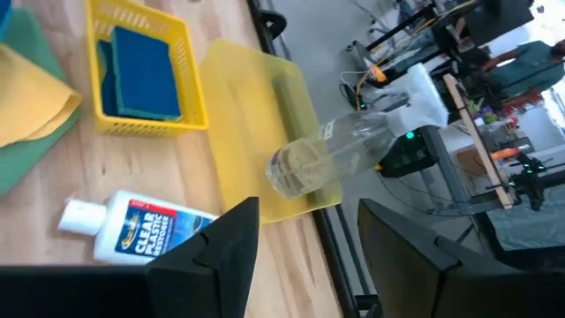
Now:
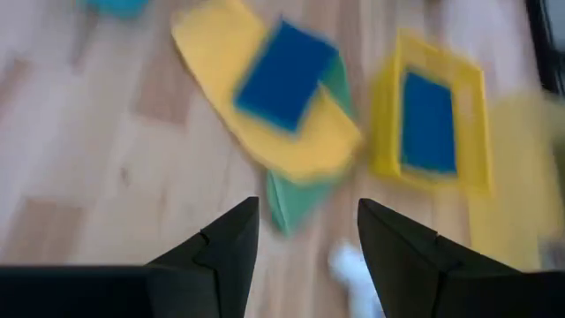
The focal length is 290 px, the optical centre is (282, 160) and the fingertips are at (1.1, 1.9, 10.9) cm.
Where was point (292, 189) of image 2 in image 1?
out of view
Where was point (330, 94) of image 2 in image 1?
[17, 52]
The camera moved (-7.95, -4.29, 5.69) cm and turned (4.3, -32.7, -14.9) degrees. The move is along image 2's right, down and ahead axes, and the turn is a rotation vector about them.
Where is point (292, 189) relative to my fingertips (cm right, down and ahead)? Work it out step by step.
In image 1: out of view, so can't triangulate
Depth by eye ≈ 24.3 cm
Right of the camera = (x - centre x) * depth / focal length = (292 - 282) * 24.3 / 290 = 0.8 cm
Down from the camera = (y - centre y) * depth / focal length = (189 - 160) * 24.3 / 290 = 2.4 cm
Offset = (right, down, depth) - fingertips = (0.8, 2.4, 24.3) - (1.1, 1.9, 10.9) = (-0.3, 0.5, 13.4) cm
Between the fingers? no
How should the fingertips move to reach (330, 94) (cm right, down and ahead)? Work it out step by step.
In image 1: (17, 52)
Lens distortion: small
Without the rotation = (17, 52) rotated by (-4.3, 32.7, 14.9) degrees = (256, 69)
Disparity in x = 256 - 330 = -74 px
Pixels from centre = 256 - 282 = -26 px
Depth = (focal length * move right - pixels from centre * move ahead) / disparity = (290 * (-7.95) - (-26) * 5.69) / (-74) = (-2305.5 - (-147.94)) / (-74) = -2157.56 / (-74) = 29.2 cm
Right of the camera = (x - centre x) * depth / focal length = (330 - 282) * 29.2 / 290 = 4.8 cm
Down from the camera = (y - centre y) * depth / focal length = (94 - 160) * 29.2 / 290 = -6.6 cm
Offset = (right, down, depth) - fingertips = (4.8, -6.6, 29.2) - (1.1, 1.9, 10.9) = (3.7, -8.5, 18.3) cm
Between the fingers? no
